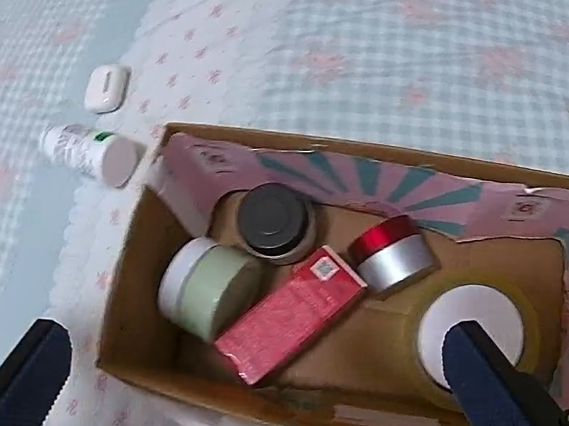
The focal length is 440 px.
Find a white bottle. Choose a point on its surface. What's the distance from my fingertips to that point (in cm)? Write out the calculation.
Where the fingertips would meet: at (256, 322), depth: about 12.9 cm
White bottle: at (91, 154), depth: about 37.4 cm
Ahead = object depth - fingertip depth = 37.4 - 12.9 = 24.5 cm
Right of the fingertips: about -14.4 cm
Down from the fingertips: about -7.8 cm
Distance = sqrt(ahead^2 + right^2 + down^2) = sqrt(24.5^2 + (-14.4)^2 + (-7.8)^2) = 29.5 cm
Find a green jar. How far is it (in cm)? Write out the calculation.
Pixel: (214, 284)
Opposite edges: (181, 328), (233, 248)
Apparent size = sqrt((233 - 181)^2 + (328 - 248)^2) = 95 px
True size: about 6.4 cm
Depth = focal length * true size / apparent size = 440 * 6.4 / 95 = 29.6 cm
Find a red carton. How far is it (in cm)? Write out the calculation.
Pixel: (293, 312)
Opposite edges: (234, 369), (349, 266)
Apparent size = sqrt((349 - 234)^2 + (369 - 266)^2) = 154 px
True size: about 10.2 cm
Depth = focal length * true size / apparent size = 440 * 10.2 / 154 = 29.1 cm
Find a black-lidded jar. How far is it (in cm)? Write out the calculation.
Pixel: (275, 215)
Opposite edges: (238, 206), (315, 242)
Apparent size = sqrt((315 - 238)^2 + (242 - 206)^2) = 85 px
True size: about 6.0 cm
Depth = focal length * true size / apparent size = 440 * 6.0 / 85 = 31.1 cm
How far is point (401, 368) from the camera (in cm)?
28.4
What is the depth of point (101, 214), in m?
0.400
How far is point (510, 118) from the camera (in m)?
0.330
